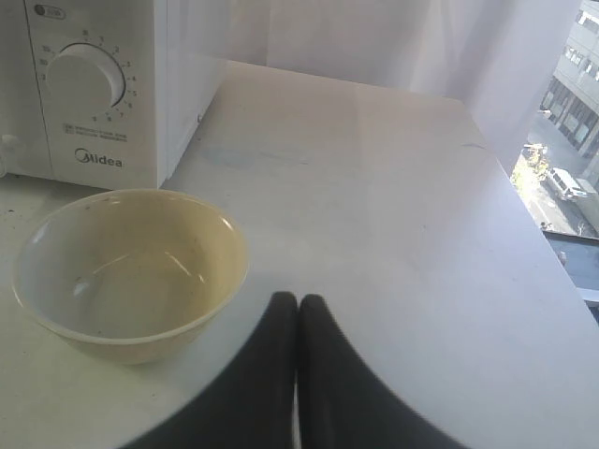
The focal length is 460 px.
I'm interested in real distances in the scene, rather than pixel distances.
Question: How distant is point (504, 82) from point (544, 40)? Tell me briefly.
Answer: Somewhere around 8.1 cm.

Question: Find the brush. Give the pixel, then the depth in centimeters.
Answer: I can't find the brush in this picture.

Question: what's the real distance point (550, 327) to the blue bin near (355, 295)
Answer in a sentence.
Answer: I can't answer that: there isn't a blue bin in the photo.

